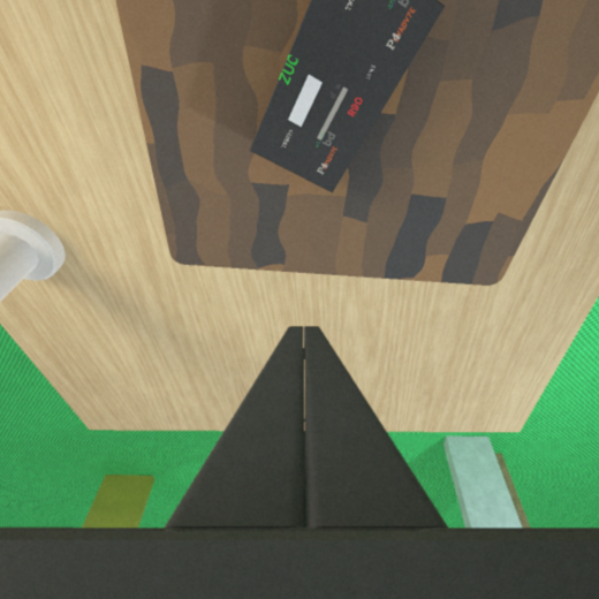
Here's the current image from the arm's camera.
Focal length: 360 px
- distance camera the box seen at (342, 70)
No need to be exact. Answer in a sentence.
- The box seen at (342, 70) has a depth from the camera of 287 mm.
- how about the spot at (494, 2), is it farther than 200 mm from the camera
- Yes.
- Along the viewing direction, how far away is the spot at (439, 114)? No need to be exact. Answer in a sentence.
- From the lens, the spot at (439, 114) is about 332 mm away.
- am i right that the spot at (388, 192) is further from camera than the spot at (161, 399)
- No.
